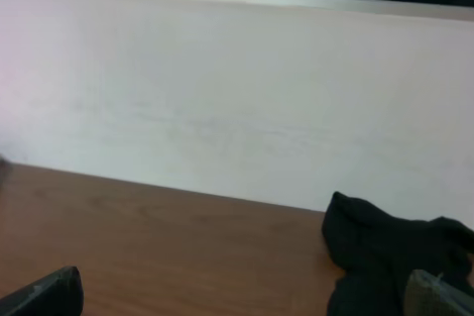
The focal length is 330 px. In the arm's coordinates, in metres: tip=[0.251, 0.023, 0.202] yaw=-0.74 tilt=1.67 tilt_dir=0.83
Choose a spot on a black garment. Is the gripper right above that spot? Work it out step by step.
Black garment: pixel (381, 245)
Where the gripper would land: below the picture
Gap right in the picture ≈ 0.205 m
Gap up in the picture ≈ 0.327 m
Picture right, in the arm's axes = (cos(yaw), sin(yaw)) = (cos(-0.74), sin(-0.74)) = (0.738, -0.674)
Picture up, in the arm's axes = (-sin(yaw), cos(yaw)) = (0.674, 0.738)
Move = gap right × picture right + gap up × picture up = 0.205 × (0.738, -0.674) + 0.327 × (0.674, 0.738) = (0.372, 0.103) m
Goal = tip + move = (0.251, 0.023) + (0.372, 0.103) = (0.623, 0.126) m
Length of the move = √(0.372² + 0.103²) = 0.386 m
Lined up (within 0.02 m)? 0.386 ≥ 0.02, so no
